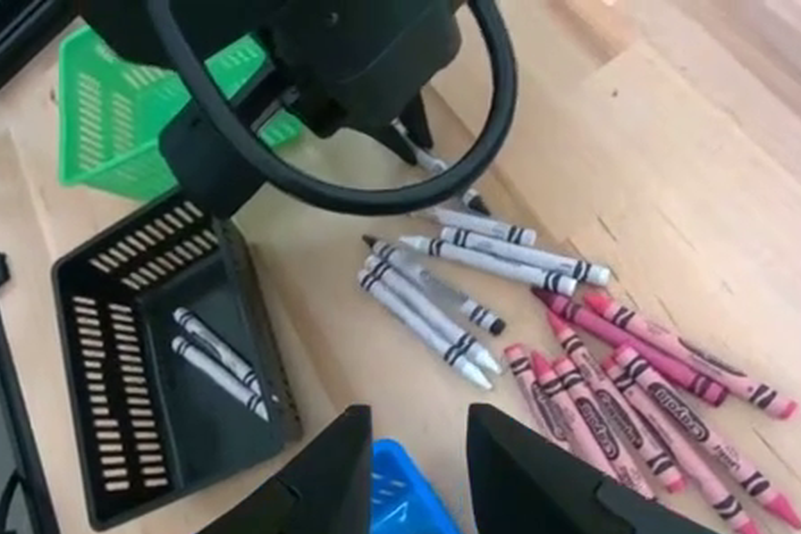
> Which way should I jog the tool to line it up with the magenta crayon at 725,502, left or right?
Right.
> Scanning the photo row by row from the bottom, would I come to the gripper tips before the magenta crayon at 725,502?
No.
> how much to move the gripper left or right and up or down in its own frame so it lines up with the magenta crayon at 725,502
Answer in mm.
Right: 127 mm / down: 86 mm.
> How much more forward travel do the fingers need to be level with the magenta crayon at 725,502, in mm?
~88 mm.
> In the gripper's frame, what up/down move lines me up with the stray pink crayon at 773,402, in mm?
Down: 51 mm.
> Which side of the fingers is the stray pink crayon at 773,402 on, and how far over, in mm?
Right: 148 mm.
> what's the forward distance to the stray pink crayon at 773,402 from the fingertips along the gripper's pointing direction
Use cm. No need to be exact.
~10 cm.
